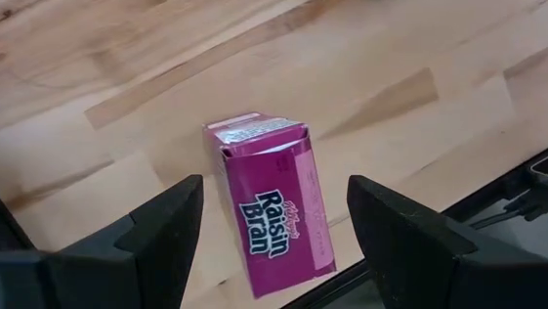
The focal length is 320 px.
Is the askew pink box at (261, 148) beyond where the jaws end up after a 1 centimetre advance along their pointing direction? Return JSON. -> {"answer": true}
